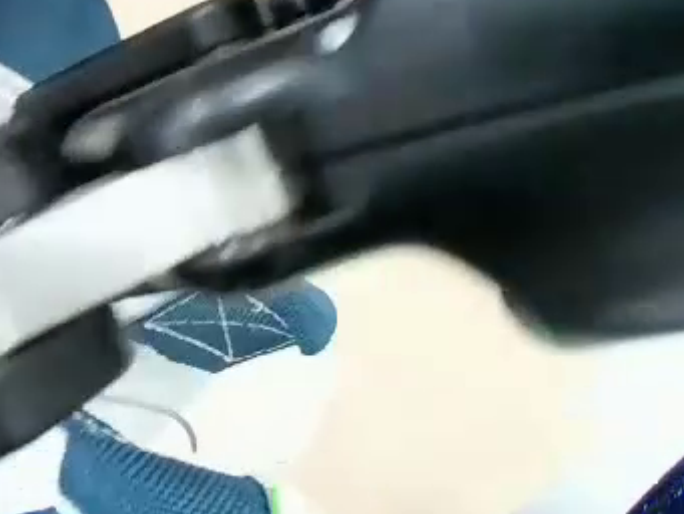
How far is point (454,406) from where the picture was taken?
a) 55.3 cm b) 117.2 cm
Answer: a
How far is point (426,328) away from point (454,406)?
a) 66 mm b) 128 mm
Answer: a
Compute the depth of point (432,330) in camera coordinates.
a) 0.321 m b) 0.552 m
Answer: b
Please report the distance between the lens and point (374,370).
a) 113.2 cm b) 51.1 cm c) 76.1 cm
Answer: b
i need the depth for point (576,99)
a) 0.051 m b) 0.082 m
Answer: a
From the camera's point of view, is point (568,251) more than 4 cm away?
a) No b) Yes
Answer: b
